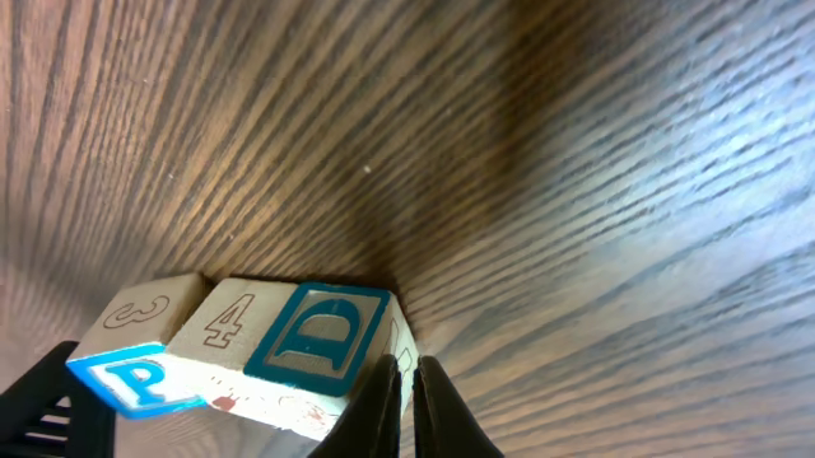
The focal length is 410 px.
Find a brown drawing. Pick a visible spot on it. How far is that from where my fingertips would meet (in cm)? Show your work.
Where the fingertips would meet: pixel (402, 378), depth ≈ 9.5 cm
Brown drawing: pixel (129, 313), depth ≈ 12.6 cm
Forward = object depth − fingertip depth = 12.6 − 9.5 = 3.1 cm
Right of the fingertips ≈ -8.4 cm
Down from the fingertips ≈ -0.8 cm
Total distance = √(forward² + right² + down²) = √(3.1² + (-8.4)² + (-0.8)²) = 9.0 cm
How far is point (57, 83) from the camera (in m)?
0.101
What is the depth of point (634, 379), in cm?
10.6
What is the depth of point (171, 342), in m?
0.113
